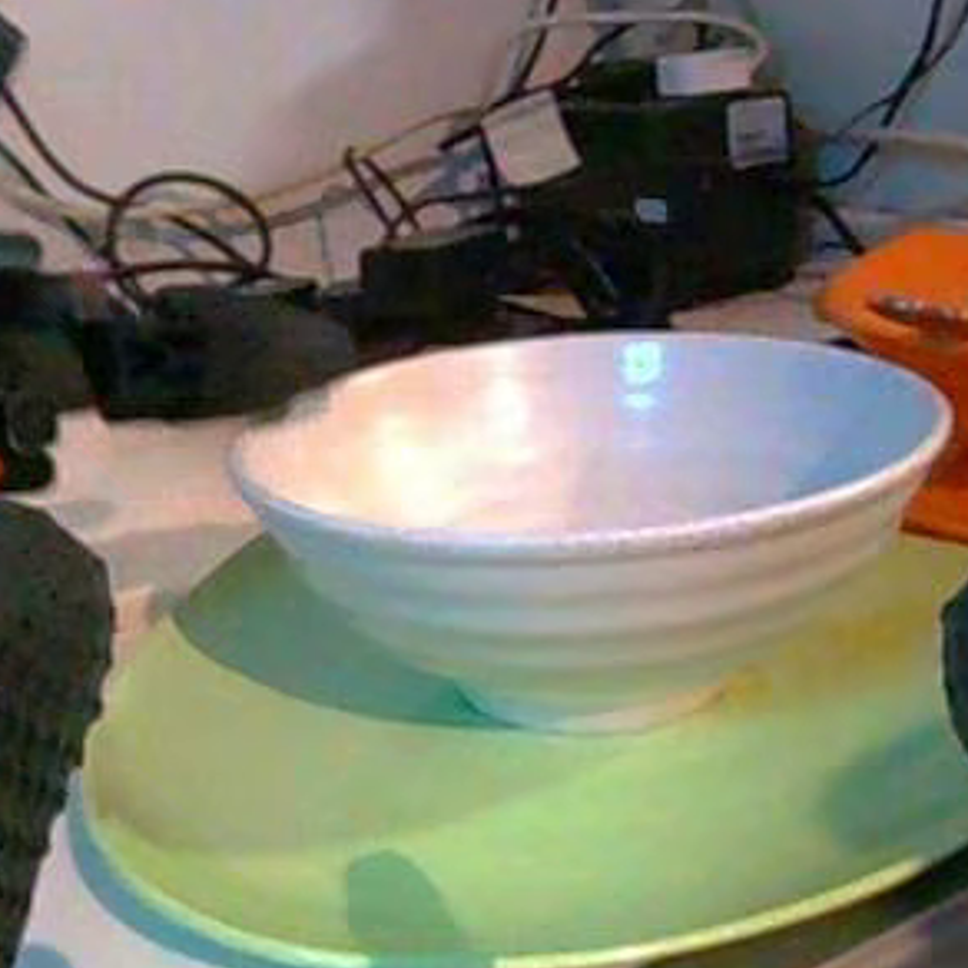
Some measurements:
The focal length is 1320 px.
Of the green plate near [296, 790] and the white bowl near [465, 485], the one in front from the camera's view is the green plate.
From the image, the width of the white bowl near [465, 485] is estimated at 124 mm.
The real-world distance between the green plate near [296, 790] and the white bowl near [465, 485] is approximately 103 mm.
